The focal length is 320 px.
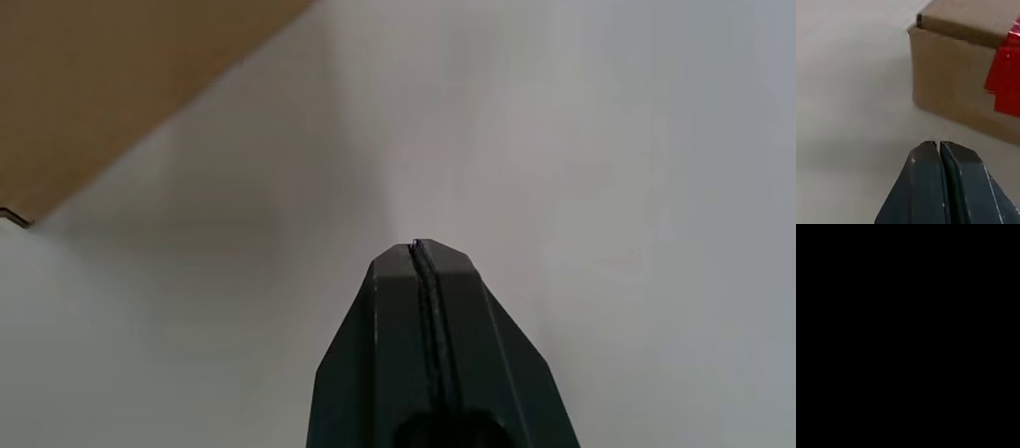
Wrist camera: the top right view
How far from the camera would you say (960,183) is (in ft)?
0.223

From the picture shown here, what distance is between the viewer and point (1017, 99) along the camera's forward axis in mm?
149

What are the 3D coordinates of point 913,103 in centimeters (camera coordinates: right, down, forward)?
(0.4, -0.6, 21.3)

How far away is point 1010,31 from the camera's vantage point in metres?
0.145

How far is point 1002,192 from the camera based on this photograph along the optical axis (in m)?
0.066

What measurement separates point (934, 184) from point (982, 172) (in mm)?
11

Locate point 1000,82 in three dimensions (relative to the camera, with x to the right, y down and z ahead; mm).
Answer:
(43, -14, 149)

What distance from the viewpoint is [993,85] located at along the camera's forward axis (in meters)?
0.152

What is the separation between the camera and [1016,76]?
0.144m

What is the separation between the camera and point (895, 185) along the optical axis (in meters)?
0.072

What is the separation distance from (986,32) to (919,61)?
44mm

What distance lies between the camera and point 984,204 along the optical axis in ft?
0.206

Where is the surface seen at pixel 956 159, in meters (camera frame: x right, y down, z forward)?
(0.012, 0.011, 0.076)

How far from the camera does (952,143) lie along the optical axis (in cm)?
9.0
